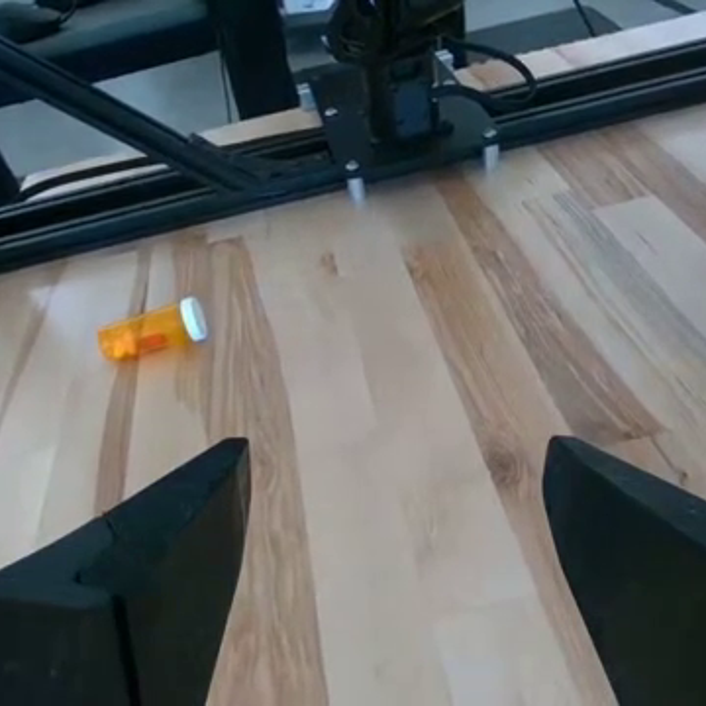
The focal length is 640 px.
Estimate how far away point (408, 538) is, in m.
0.28
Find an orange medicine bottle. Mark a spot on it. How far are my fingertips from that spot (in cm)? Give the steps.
Where the fingertips would meet: at (404, 464), depth ≈ 10.9 cm
Orange medicine bottle: at (169, 326), depth ≈ 39.6 cm
Ahead = object depth - fingertip depth = 39.6 - 10.9 = 28.7 cm
Right of the fingertips ≈ -11.8 cm
Down from the fingertips ≈ -3.7 cm
Total distance = √(ahead² + right² + down²) = √(28.7² + (-11.8)² + (-3.7)²) = 31.3 cm
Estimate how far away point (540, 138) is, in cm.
50.6
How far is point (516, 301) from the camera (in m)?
0.38
